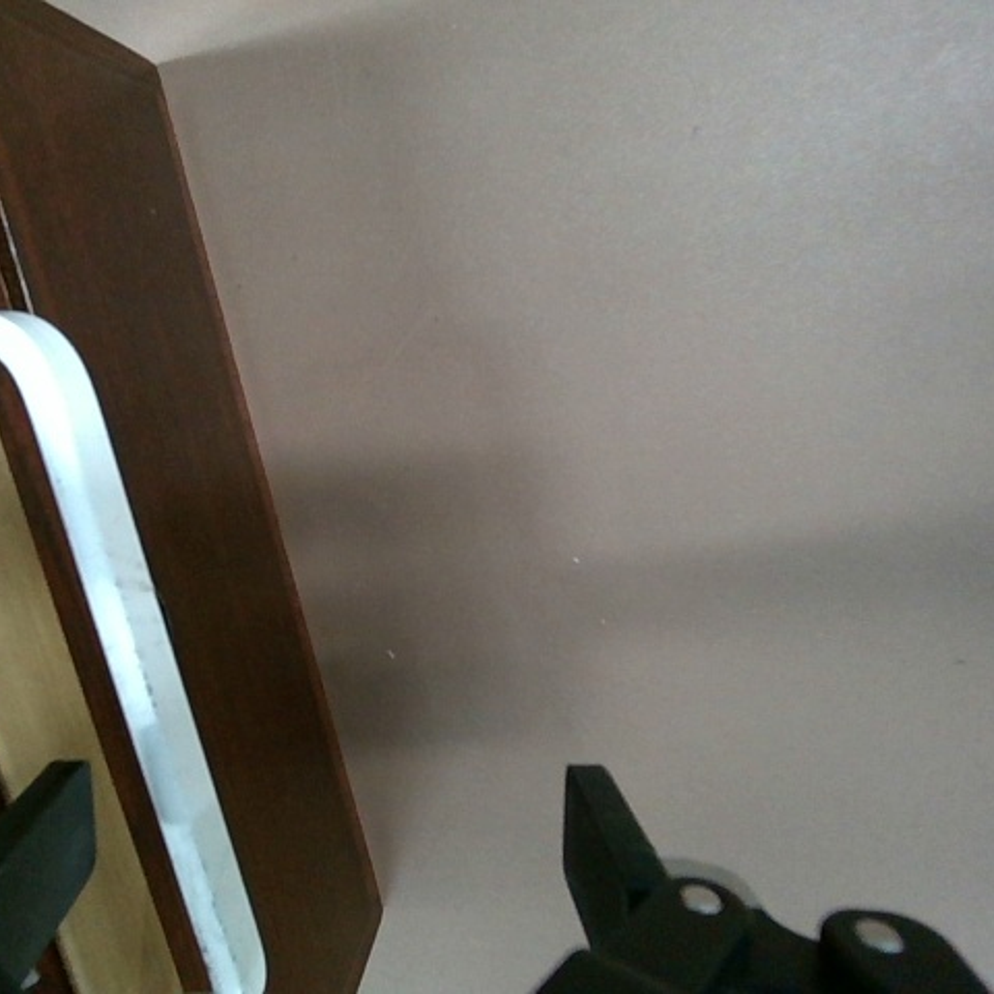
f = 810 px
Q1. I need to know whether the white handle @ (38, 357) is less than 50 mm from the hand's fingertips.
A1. nope

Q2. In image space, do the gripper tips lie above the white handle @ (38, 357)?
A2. nope

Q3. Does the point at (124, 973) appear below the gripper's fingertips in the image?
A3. yep

